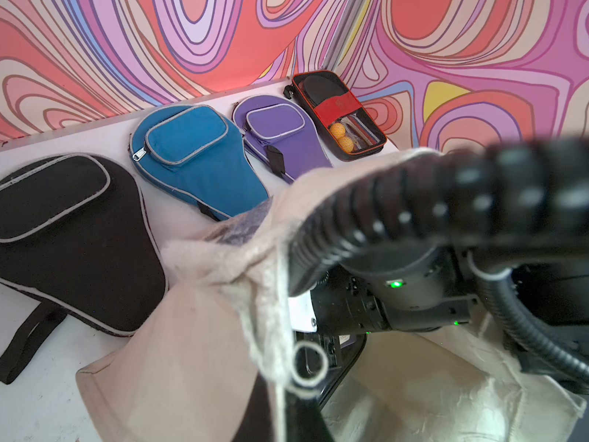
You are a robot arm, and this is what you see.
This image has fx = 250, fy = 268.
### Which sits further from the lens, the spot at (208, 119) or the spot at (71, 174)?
the spot at (208, 119)

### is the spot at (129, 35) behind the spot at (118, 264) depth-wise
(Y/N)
Y

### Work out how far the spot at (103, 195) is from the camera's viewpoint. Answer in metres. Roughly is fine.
0.34 m

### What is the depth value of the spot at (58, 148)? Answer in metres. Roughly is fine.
0.39 m

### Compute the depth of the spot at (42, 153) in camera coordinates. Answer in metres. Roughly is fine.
0.38 m

